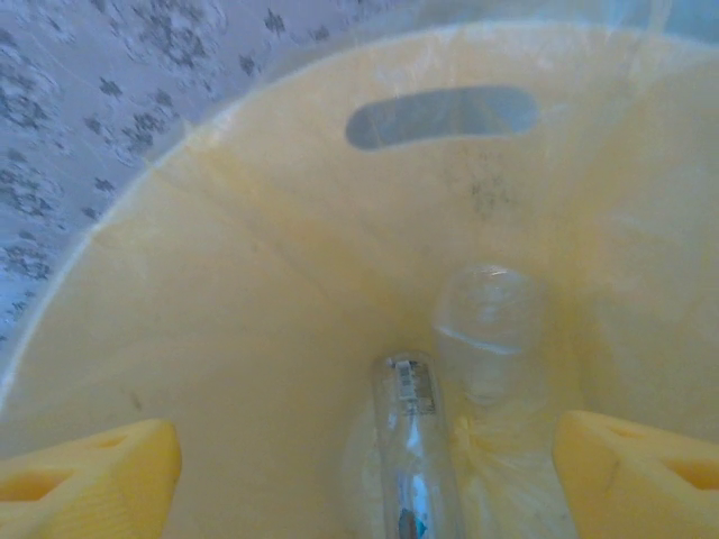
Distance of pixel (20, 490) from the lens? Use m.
0.067
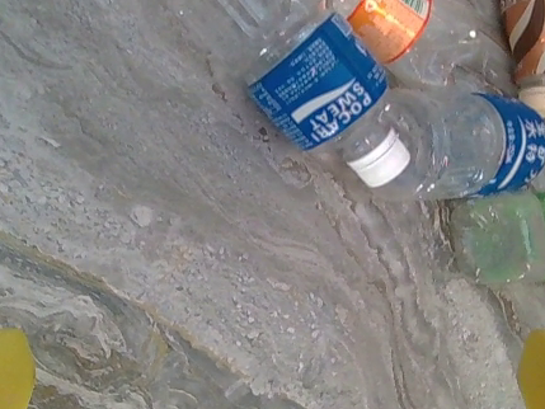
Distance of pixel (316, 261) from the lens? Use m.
0.286
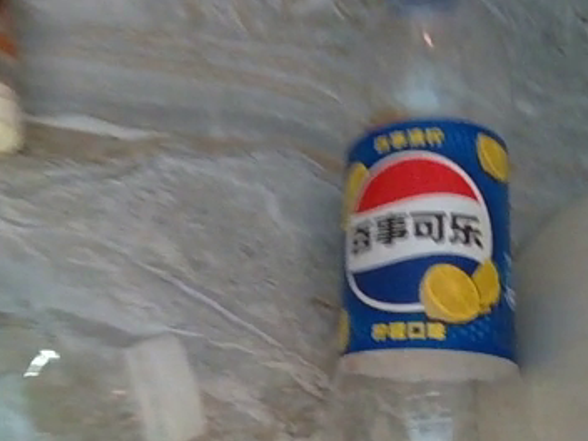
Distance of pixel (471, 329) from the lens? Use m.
0.193
